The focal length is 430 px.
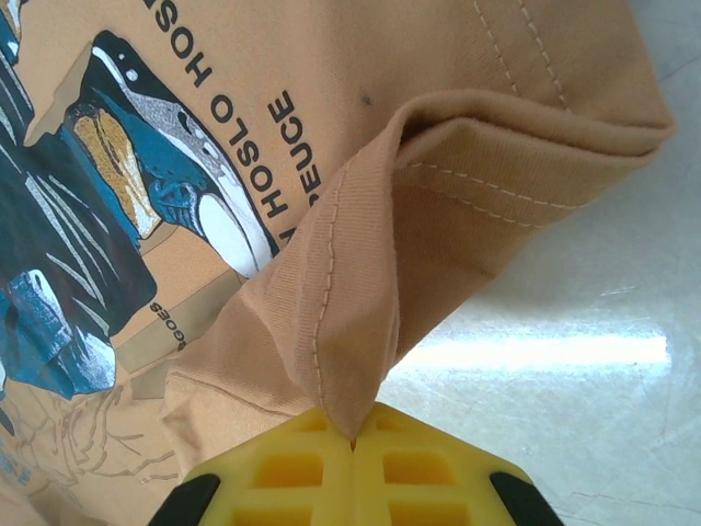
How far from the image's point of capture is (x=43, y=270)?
19.4 centimetres

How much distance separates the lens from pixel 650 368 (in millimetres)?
92

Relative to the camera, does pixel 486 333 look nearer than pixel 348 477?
No

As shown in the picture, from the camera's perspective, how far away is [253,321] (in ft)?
0.39

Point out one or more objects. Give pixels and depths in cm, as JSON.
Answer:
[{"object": "tan shirt", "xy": [526, 143], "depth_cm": 7.6}]

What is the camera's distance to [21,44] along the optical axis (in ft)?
0.45

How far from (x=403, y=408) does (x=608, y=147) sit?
8.9 centimetres

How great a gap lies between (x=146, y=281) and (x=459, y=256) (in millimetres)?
119

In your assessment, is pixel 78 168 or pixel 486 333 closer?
pixel 486 333

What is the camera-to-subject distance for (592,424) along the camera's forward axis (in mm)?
103

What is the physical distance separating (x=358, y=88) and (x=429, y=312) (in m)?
0.05

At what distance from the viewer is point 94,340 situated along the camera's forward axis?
19.8cm

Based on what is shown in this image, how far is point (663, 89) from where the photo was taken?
7.1cm

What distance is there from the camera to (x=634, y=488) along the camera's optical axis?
105 millimetres

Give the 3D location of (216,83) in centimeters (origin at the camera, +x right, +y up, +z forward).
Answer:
(-3.3, 4.7, 11.1)

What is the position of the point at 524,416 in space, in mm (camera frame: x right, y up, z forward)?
(46, -40, 111)

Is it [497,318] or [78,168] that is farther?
[78,168]
